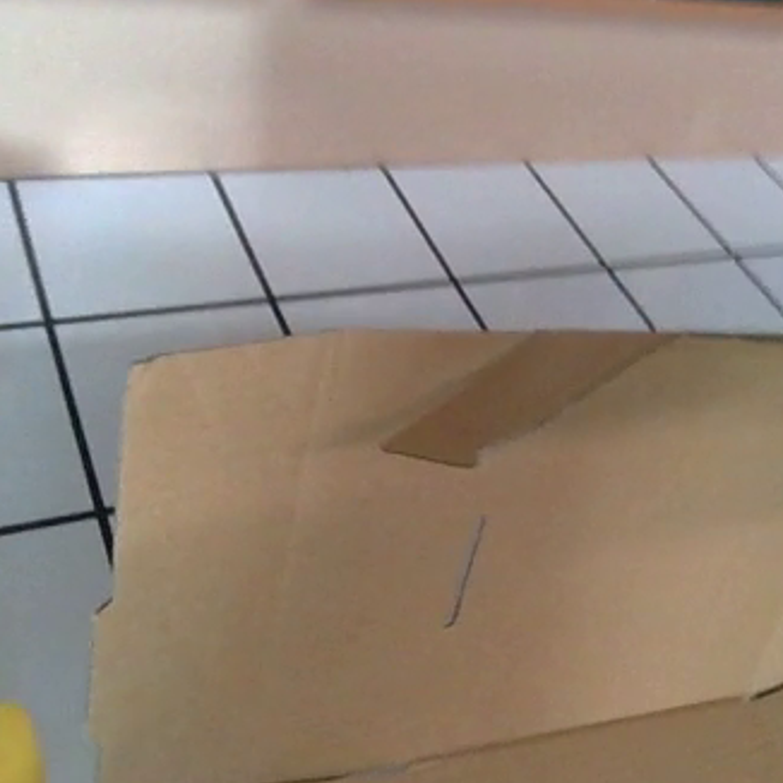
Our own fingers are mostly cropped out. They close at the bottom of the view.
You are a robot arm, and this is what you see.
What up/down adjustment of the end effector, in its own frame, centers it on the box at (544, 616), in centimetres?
down 11.6
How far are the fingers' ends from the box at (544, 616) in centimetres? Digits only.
20.5
